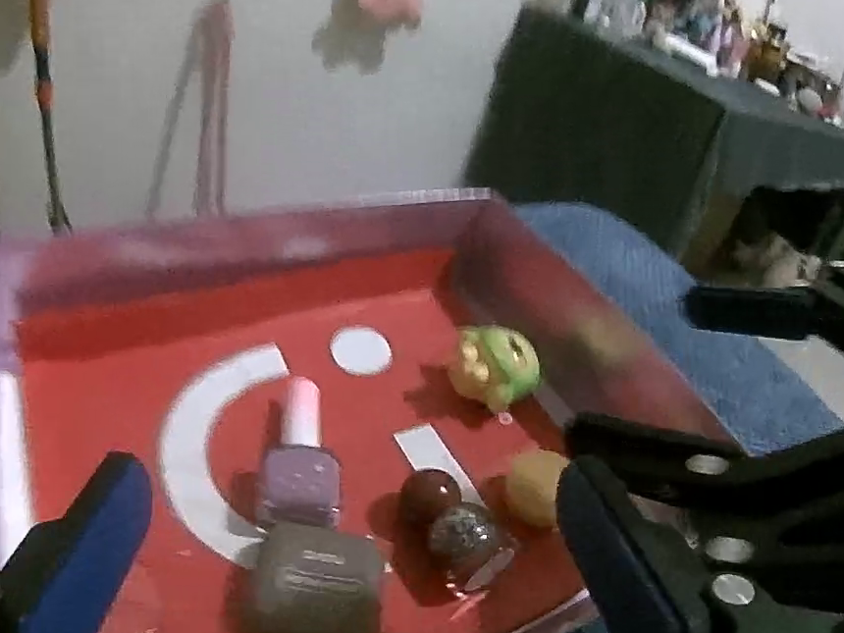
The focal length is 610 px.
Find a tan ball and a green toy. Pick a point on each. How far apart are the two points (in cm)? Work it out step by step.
Tan ball: pixel (538, 487), depth: about 24.8 cm
Green toy: pixel (494, 367), depth: about 28.5 cm
Gap across the image: about 5.1 cm
Depth gap = 28.5 - 24.8 = 3.7 cm
Straight-line distance = sqrt(gap across the image^2 + depth gap^2) = sqrt(5.1^2 + 3.7^2) = 6.3 cm
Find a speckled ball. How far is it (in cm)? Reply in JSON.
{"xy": [461, 534], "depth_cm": 21.9}
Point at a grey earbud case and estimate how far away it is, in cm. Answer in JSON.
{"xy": [312, 583], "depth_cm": 19.9}
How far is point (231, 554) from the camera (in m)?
0.224
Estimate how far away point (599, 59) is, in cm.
121.4
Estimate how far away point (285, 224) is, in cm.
31.1
